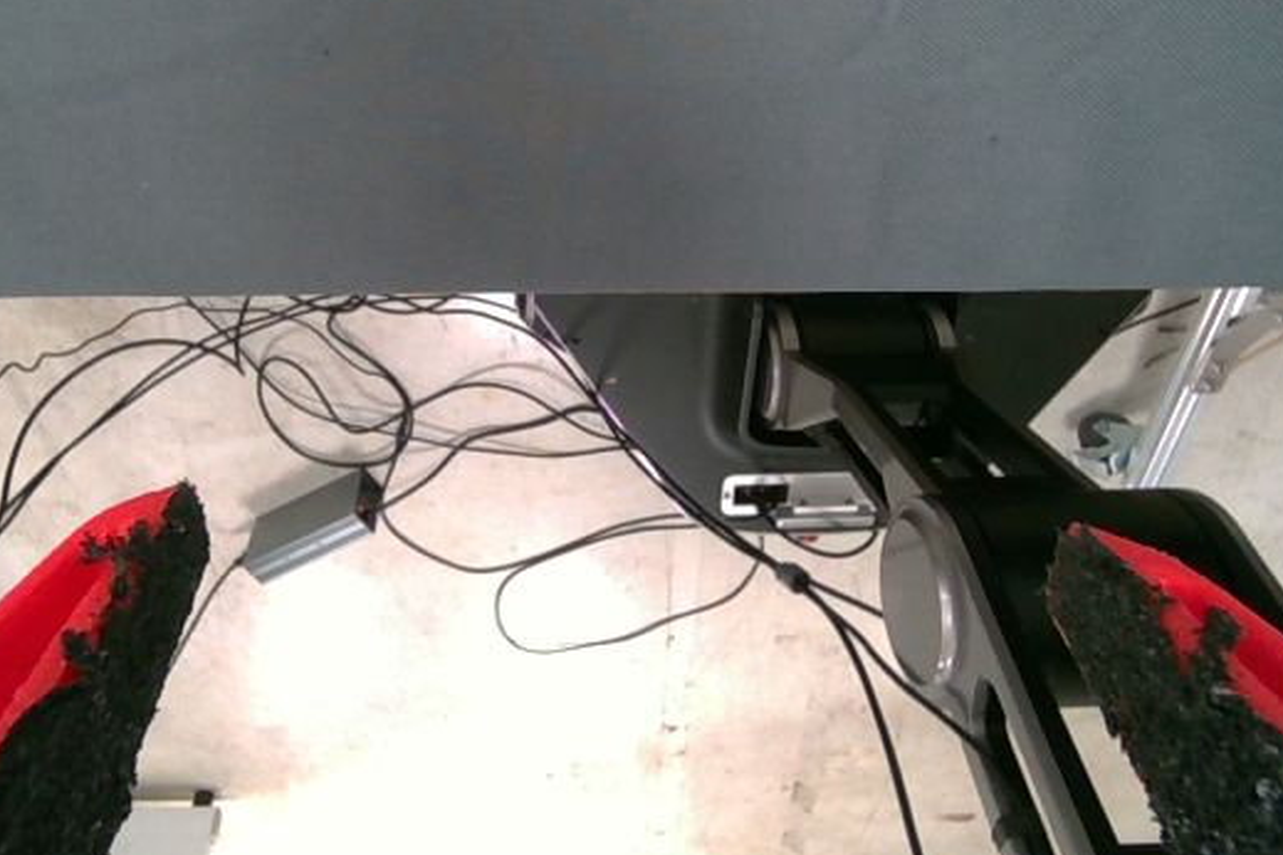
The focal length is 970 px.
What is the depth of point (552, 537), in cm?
156.3
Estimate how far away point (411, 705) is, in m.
1.791
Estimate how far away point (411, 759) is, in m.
1.882
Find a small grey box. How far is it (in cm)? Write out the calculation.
Location: (337, 515)
Opposite edges: (242, 556), (381, 492)
Size in pixels = √((381 − 242)² + (556 − 492)²) = 153 px
True size ≈ 23.9 cm
Distance from the camera = focal length × true size / size in pixels = 970 × 23.9 / 153 = 151.5 cm
